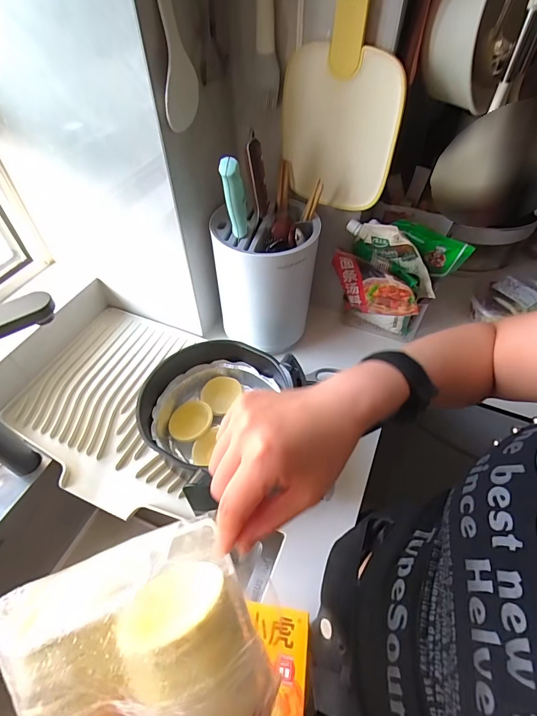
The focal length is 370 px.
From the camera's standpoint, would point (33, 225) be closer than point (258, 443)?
No

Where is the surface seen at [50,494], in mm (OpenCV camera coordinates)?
(-347, 218, 592)

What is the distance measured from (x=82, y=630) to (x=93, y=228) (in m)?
0.604

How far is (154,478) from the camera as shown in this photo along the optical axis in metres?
0.559

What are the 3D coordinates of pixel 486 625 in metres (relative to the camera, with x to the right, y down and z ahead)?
(0.106, 0.131, 0.181)

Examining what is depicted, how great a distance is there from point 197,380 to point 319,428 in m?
0.415

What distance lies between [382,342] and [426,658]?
56.9 centimetres

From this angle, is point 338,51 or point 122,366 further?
point 122,366

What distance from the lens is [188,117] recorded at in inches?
18.34

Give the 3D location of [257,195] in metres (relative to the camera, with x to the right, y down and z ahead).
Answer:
(-0.017, -0.244, 0.559)

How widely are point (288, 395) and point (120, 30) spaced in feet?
1.374

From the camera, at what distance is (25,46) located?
44.0cm

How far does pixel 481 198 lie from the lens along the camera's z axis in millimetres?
882

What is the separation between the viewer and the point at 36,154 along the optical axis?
55.4cm

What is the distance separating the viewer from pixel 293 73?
49.3cm

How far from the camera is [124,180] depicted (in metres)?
0.539

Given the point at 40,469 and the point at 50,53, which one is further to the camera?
the point at 40,469

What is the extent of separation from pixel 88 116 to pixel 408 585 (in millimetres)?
623

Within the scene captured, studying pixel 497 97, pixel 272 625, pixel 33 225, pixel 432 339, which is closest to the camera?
pixel 432 339

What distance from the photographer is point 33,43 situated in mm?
434

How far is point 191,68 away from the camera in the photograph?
0.442m

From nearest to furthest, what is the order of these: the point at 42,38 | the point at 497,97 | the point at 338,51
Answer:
the point at 42,38, the point at 497,97, the point at 338,51

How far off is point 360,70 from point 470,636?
0.565 m
